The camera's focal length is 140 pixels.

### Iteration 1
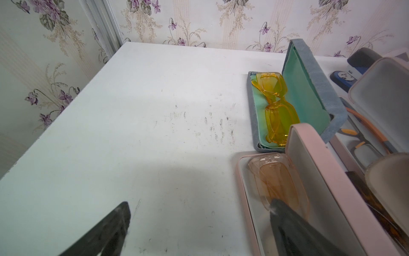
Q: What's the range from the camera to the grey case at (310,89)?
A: Approximately 17.4 centimetres

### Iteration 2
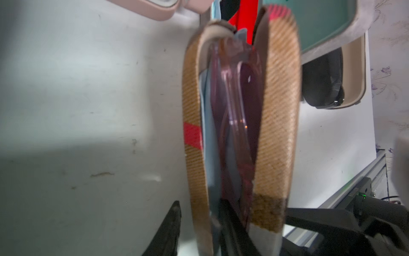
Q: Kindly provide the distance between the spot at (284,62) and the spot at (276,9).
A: Approximately 2.0 centimetres
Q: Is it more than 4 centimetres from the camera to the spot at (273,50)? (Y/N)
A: Y
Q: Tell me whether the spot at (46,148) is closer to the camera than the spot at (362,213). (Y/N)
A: Y
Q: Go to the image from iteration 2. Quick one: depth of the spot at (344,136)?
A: Approximately 28.1 centimetres
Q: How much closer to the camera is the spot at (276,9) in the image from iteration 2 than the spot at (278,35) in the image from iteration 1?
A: 32.5 centimetres

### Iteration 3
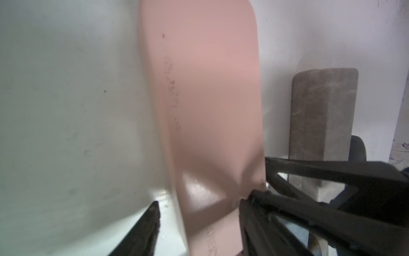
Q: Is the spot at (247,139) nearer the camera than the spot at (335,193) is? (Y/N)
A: Y
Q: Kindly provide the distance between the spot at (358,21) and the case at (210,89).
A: Approximately 28.9 centimetres
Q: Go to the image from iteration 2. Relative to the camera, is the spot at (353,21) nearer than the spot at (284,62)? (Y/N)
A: N
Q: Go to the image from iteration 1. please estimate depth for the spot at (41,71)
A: Approximately 25.7 centimetres

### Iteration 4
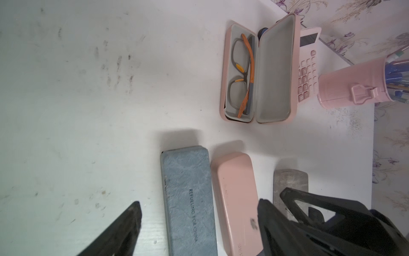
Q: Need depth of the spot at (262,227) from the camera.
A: Approximately 9.4 centimetres
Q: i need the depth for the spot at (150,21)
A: Approximately 21.1 centimetres
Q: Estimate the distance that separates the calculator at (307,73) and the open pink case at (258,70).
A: Approximately 15.4 centimetres

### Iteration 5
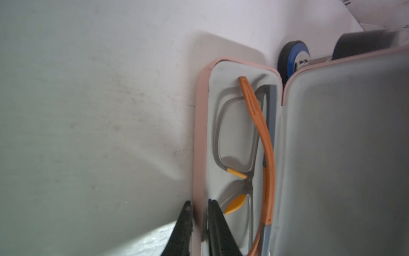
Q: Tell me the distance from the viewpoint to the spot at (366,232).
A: Approximately 7.6 centimetres
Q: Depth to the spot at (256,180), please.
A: Approximately 11.8 centimetres
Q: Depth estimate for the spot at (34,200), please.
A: Approximately 6.1 centimetres
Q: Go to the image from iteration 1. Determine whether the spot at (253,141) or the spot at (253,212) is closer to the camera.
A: The spot at (253,212)
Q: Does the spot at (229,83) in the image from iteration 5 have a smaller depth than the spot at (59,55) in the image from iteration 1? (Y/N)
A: Y
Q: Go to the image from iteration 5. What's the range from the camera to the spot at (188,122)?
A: Approximately 9.1 centimetres
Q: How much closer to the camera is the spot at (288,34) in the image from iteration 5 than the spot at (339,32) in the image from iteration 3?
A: 6.0 centimetres
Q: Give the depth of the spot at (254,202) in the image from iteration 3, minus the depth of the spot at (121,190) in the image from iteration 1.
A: -8.6 centimetres
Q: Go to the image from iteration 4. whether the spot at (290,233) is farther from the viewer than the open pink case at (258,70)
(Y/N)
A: N
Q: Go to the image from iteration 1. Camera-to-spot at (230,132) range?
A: Approximately 23.1 centimetres
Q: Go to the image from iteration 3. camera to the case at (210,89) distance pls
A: Approximately 7.9 centimetres
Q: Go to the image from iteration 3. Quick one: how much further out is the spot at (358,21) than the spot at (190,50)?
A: Approximately 13.8 centimetres
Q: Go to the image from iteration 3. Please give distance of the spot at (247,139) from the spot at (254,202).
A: Approximately 4.1 centimetres
